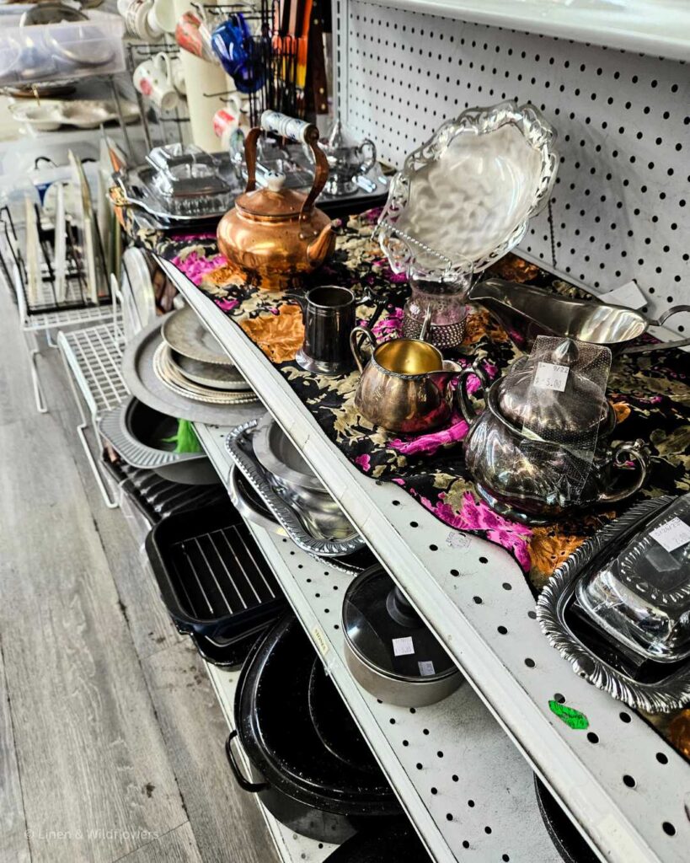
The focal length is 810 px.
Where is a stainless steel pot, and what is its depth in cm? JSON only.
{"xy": [393, 645], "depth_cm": 112.8}
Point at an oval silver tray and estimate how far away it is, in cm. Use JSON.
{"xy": [280, 504], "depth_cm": 129.1}
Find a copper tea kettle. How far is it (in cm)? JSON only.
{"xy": [279, 216], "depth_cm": 131.4}
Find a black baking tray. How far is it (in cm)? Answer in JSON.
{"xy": [213, 574], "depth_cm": 164.1}
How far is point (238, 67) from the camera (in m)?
1.719
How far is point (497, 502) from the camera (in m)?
0.939
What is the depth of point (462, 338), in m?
1.174
